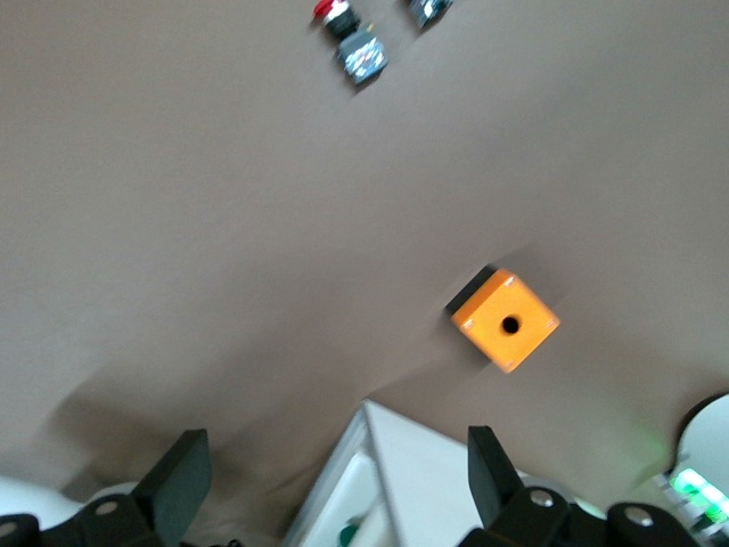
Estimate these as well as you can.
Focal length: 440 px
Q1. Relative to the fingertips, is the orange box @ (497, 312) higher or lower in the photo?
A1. Higher.

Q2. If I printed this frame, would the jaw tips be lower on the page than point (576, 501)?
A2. No.

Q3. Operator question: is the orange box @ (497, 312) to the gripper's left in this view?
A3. No.

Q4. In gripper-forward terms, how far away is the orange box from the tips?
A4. 0.274 m.

